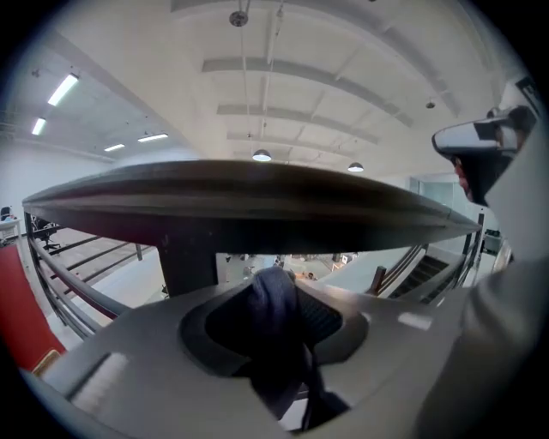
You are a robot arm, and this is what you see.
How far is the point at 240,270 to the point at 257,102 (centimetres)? 630 cm
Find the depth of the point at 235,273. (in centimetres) 541 cm
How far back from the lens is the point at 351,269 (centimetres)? 186 cm
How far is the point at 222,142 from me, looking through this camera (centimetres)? 393 cm
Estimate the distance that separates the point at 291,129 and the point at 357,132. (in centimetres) 217 cm
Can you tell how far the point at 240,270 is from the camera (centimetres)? 567 cm
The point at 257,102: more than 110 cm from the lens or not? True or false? true
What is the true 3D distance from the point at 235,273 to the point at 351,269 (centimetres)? 490 cm
